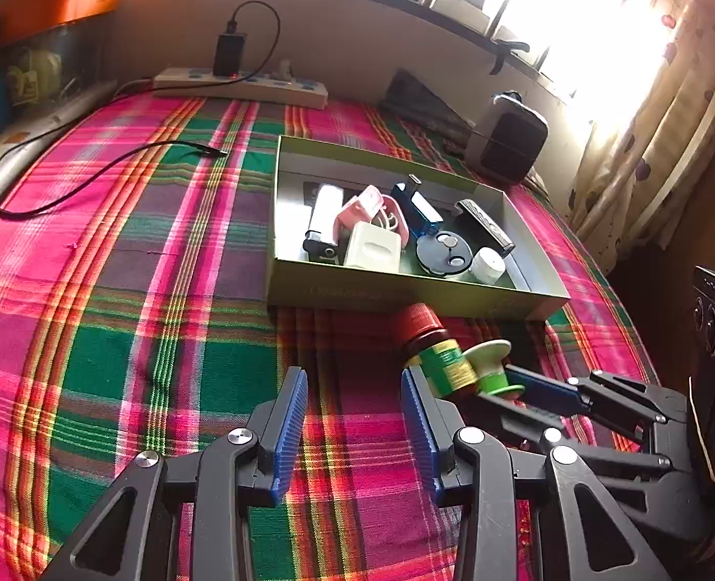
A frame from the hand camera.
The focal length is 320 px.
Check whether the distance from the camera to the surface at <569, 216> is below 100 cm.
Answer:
Yes
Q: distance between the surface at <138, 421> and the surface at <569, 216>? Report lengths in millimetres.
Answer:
Approx. 756 mm
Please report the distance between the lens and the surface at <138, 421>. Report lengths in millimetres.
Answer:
Approx. 107 mm
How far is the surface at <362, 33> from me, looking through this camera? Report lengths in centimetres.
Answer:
Approx. 40.2 cm
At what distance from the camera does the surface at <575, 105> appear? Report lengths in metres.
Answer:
Approx. 0.525 m
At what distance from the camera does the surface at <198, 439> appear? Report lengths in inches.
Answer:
Approx. 4.5 in
